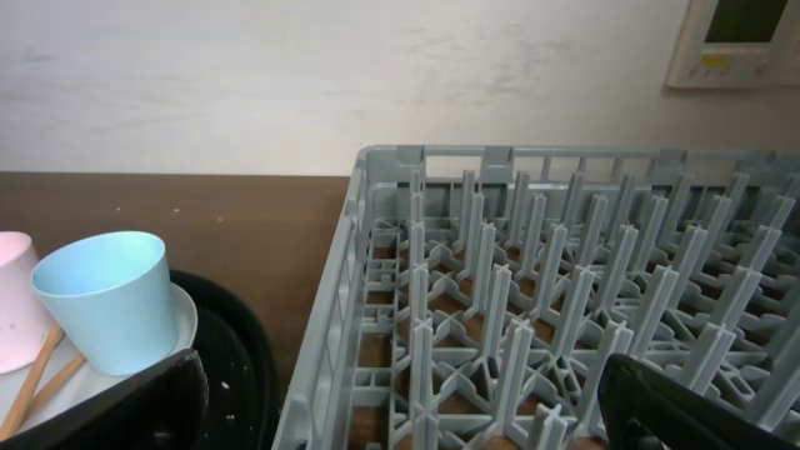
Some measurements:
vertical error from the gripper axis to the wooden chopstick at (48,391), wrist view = 14.2 cm down
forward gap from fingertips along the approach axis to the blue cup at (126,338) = 14.2 cm
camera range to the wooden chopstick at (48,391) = 26.8 cm
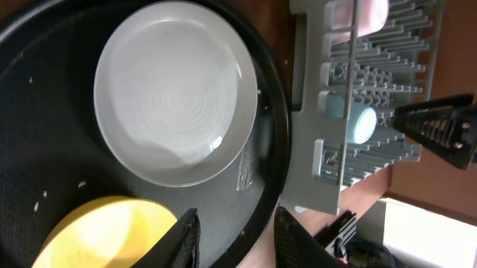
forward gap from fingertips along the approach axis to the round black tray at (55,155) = 10.0 cm
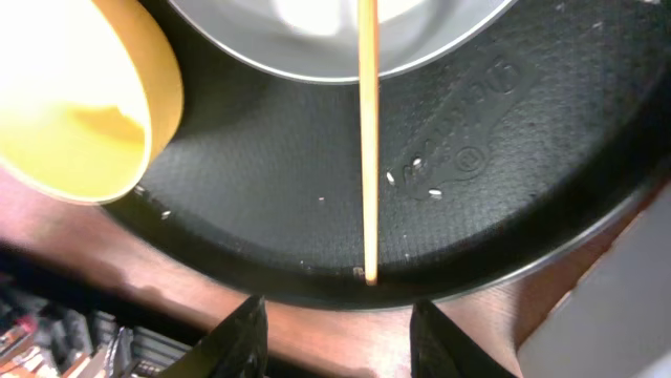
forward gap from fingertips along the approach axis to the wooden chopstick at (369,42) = 8.4 cm
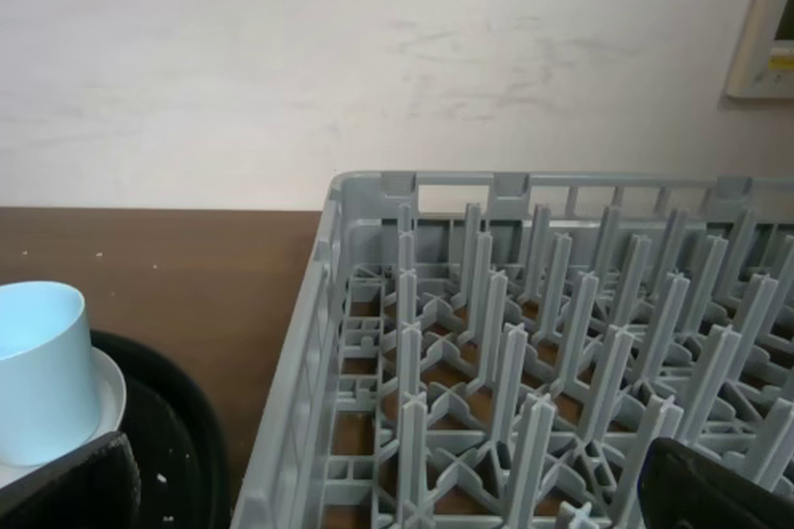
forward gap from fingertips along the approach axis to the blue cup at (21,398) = 13.8 cm
